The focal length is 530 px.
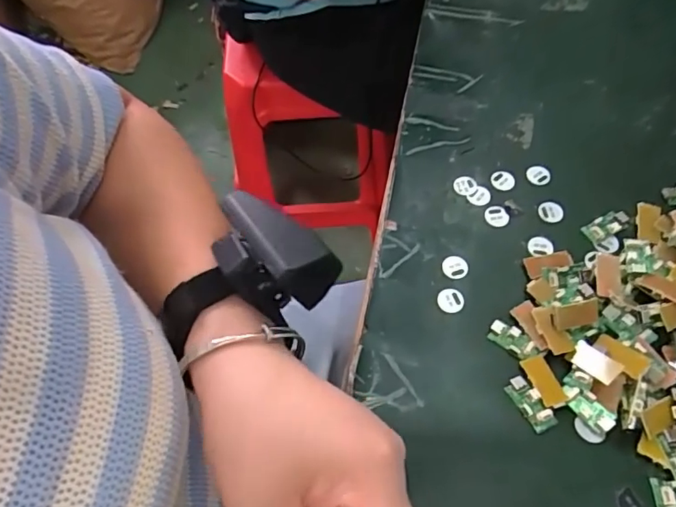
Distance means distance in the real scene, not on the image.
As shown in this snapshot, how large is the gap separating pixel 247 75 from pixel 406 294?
0.629m

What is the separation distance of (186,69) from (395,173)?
1.272m

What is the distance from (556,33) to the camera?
479 mm

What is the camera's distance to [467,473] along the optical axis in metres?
0.287

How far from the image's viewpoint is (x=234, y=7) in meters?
0.768

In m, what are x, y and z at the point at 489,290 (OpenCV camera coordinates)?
(0.100, 0.024, 0.346)

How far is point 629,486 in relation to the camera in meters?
0.280

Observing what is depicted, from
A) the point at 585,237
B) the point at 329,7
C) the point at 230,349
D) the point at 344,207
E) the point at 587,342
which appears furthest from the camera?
the point at 344,207

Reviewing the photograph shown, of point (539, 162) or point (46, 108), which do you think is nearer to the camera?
point (46, 108)

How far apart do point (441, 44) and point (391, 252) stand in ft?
0.693

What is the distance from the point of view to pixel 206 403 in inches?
8.28

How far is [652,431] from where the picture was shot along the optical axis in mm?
291

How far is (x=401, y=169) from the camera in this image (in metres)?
0.394

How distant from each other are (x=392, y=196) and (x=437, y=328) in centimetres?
10.5

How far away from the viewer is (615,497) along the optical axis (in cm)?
27.8

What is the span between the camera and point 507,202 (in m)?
0.381

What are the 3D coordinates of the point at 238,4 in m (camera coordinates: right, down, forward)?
(-0.142, -0.358, 0.755)

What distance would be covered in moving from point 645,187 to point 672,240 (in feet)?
0.168

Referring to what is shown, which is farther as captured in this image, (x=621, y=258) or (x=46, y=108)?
(x=621, y=258)

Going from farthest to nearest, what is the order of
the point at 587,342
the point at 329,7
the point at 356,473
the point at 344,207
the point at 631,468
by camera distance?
the point at 344,207 > the point at 329,7 > the point at 587,342 > the point at 631,468 > the point at 356,473

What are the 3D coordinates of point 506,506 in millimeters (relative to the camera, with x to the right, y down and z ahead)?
(89, 134, 279)

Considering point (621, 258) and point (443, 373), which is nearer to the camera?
point (443, 373)

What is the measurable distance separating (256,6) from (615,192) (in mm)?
545
